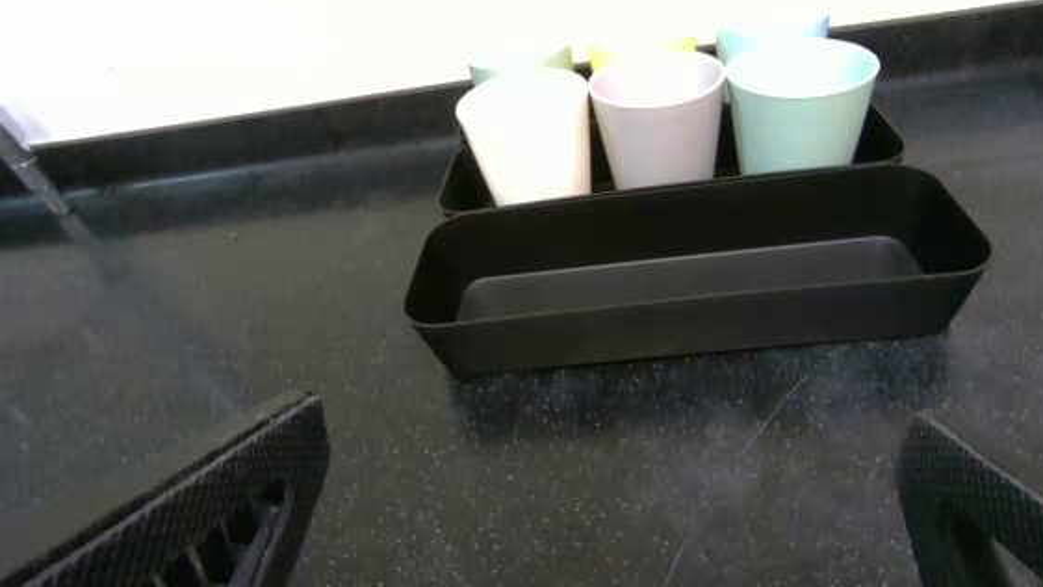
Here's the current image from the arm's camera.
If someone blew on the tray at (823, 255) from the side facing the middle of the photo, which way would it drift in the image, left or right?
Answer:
Right.
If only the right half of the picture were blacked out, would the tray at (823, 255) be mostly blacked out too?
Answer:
Yes.
